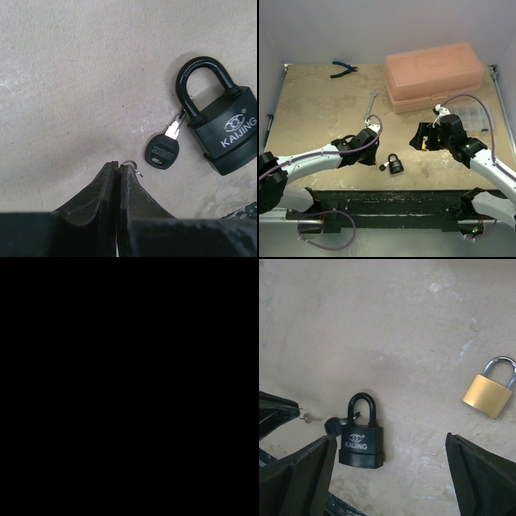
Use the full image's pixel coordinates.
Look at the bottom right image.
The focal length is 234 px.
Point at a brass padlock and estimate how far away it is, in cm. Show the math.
Position in the image: (490, 389)
Endpoints: (479, 410), (510, 357)
Size in pixels = √((510 - 479)² + (410 - 357)²) = 61 px
Real size ≈ 5.7 cm
Distance from the camera = focal length · real size / size in pixels = 234 · 5.7 / 61 = 21.9 cm
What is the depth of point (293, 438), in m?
0.365
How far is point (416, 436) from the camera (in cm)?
26.8
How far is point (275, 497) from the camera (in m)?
0.069
